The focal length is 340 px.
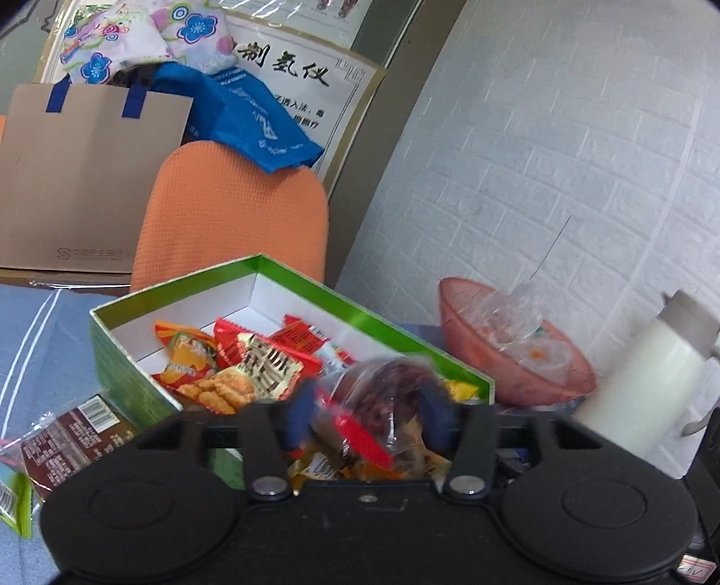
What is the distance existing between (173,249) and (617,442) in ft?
2.321

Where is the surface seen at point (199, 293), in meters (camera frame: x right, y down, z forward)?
(-0.155, -0.014, 0.276)

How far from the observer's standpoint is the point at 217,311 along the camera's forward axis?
31.5cm

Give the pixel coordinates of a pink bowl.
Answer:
[518,360]

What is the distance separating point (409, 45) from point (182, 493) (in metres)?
1.069

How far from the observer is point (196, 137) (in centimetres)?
51.8

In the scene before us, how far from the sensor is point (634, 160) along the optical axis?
0.385m

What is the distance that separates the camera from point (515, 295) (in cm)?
41.3

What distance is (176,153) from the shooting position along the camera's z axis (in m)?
0.453

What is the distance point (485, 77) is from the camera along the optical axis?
25.54 inches

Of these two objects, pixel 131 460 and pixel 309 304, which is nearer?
pixel 131 460

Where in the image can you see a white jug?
(648, 383)

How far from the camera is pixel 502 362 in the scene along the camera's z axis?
320mm

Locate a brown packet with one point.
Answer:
(72, 439)

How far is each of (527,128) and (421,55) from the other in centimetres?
46.5

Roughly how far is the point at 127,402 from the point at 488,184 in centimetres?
71.3

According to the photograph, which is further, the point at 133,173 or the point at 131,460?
the point at 133,173

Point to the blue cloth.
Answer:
[41, 342]

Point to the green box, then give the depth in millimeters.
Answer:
(122, 378), 165 millimeters

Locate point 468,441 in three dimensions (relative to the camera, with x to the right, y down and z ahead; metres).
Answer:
(0.024, 0.032, 0.075)

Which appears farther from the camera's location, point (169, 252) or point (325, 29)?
point (325, 29)

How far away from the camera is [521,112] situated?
574 millimetres
